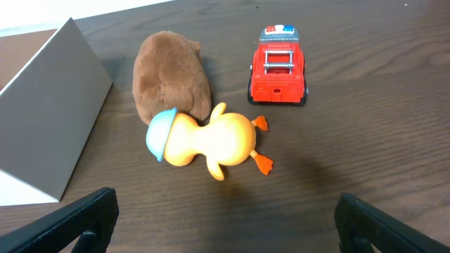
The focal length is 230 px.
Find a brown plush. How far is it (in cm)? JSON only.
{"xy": [171, 84], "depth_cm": 23.1}
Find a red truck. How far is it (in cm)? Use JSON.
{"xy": [277, 83], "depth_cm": 23.5}
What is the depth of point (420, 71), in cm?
27.0
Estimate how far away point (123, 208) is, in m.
0.21
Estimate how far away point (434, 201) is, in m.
0.18
